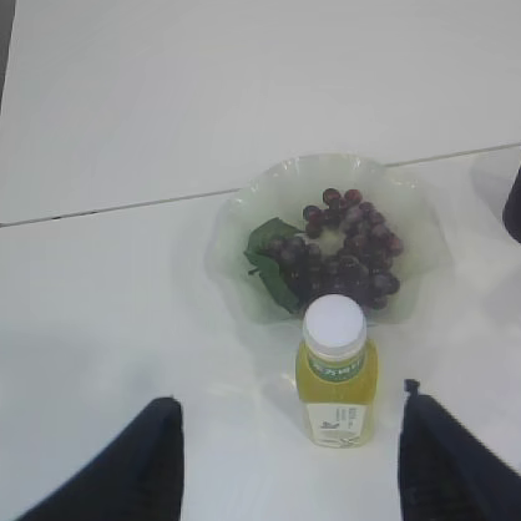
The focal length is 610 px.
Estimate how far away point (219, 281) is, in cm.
65.5
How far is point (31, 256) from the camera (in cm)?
69.7
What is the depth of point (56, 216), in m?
0.724
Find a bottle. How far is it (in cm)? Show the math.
Location: (335, 360)
Edges: (297, 370), (377, 370)
Size in pixels = 377 - 297 = 80 px
Actual size ~ 5.7 cm
Depth = focal length * actual size / size in pixels = 610 * 5.7 / 80 = 43.5 cm
